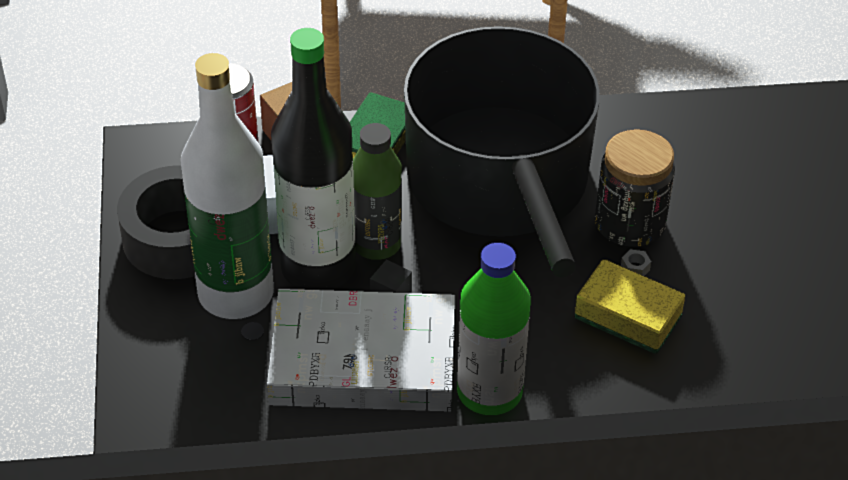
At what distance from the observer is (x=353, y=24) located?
3303 millimetres

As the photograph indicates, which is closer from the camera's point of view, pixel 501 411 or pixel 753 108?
pixel 501 411

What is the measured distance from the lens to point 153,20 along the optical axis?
3.305 m

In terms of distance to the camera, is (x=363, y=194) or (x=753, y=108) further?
(x=753, y=108)

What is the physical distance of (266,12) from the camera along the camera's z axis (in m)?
3.325

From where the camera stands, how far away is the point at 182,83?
3.187 metres

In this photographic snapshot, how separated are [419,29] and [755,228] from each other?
5.151 ft

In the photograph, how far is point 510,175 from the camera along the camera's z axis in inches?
68.32

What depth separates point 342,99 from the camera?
10.374 ft

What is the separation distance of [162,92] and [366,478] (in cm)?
209.5

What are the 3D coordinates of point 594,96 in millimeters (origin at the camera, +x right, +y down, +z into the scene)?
(176, -148, 1799)

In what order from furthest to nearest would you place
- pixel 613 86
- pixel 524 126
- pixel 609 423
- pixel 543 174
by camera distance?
pixel 613 86, pixel 524 126, pixel 543 174, pixel 609 423

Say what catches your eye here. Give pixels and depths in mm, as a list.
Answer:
- bottle [226, 201]: 1603 mm

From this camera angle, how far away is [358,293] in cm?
170.7

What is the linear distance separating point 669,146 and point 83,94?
1.668 metres

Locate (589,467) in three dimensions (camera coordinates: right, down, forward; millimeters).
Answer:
(112, 154, 1183)

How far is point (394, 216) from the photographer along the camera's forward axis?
5.723 ft

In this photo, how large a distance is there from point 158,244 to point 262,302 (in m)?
0.118
